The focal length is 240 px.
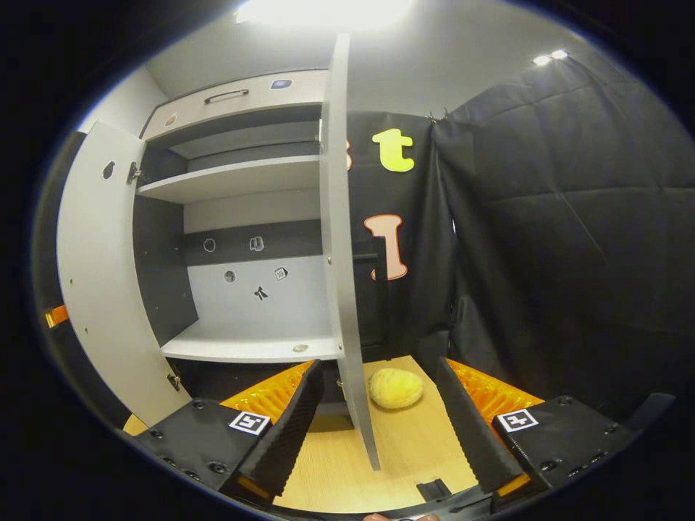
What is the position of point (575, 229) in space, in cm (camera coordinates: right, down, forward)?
(59.0, -10.1, 38.6)

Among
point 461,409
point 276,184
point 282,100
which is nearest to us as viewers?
point 461,409

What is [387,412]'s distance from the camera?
23.41 inches

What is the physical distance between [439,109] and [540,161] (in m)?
0.897

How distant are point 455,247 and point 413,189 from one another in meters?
0.376

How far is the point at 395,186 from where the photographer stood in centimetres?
99.1

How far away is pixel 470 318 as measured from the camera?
0.965m

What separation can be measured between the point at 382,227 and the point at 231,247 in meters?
0.616

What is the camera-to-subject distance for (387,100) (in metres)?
0.997

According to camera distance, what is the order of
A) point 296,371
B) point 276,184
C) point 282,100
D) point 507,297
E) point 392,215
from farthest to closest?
1. point 392,215
2. point 507,297
3. point 276,184
4. point 282,100
5. point 296,371

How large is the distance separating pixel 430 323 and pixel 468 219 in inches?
22.89

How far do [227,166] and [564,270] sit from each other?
87.6 cm

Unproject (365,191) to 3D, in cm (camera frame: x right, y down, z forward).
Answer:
(7.0, -34.0, 96.5)

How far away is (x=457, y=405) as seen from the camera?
8.6 centimetres

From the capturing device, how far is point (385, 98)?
39.12 inches

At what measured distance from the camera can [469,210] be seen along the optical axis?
34.97 inches

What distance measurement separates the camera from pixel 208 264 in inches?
24.52

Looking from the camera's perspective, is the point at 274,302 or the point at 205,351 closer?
the point at 205,351

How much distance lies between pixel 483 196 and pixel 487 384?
88.6 centimetres

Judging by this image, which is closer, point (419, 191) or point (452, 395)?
point (452, 395)

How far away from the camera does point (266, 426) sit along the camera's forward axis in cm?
6.5

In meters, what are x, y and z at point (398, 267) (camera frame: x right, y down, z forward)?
(0.223, 0.034, 1.002)
